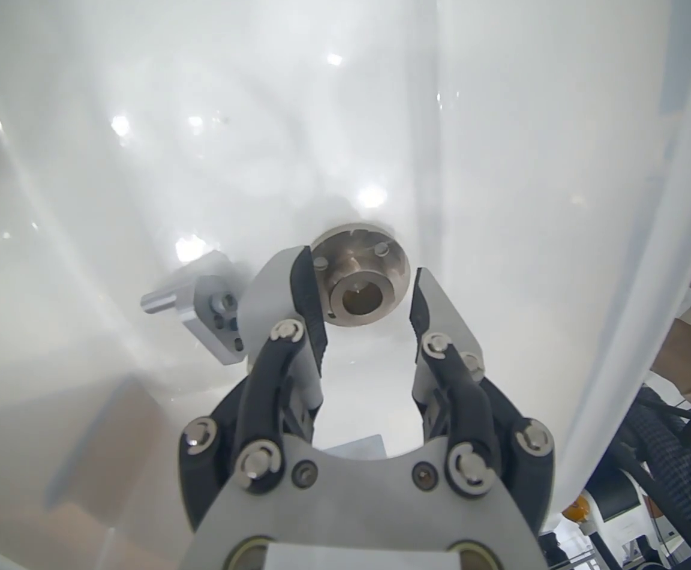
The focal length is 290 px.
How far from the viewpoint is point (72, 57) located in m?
0.09

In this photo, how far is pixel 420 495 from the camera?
5.7 cm

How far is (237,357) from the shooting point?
0.13m

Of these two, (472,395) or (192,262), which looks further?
(192,262)

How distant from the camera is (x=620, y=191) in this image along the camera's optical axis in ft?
0.52

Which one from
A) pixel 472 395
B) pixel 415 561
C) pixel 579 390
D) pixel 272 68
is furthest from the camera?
pixel 579 390

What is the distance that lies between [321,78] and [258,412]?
121 mm

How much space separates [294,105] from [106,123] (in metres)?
0.07

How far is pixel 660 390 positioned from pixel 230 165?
207.6 cm

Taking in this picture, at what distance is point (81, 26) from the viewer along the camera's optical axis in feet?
0.29

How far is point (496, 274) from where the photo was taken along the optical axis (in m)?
0.17

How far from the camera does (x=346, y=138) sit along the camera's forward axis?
0.12m

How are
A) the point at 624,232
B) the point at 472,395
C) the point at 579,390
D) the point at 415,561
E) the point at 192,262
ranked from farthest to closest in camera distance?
the point at 579,390 → the point at 624,232 → the point at 192,262 → the point at 472,395 → the point at 415,561

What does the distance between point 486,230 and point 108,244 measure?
18.8 cm

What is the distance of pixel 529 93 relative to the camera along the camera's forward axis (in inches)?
4.98

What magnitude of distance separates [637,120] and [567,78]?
0.06 m

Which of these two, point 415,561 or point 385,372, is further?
point 385,372

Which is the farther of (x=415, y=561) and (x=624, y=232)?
(x=624, y=232)

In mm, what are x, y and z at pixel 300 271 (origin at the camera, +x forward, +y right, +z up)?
(118, -18, 6)

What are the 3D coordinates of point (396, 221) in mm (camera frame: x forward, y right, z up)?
(145, 26, 33)

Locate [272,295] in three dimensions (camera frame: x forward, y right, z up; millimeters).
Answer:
(108, -27, -4)

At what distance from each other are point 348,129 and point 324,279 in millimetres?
66

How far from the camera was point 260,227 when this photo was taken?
13.4 centimetres
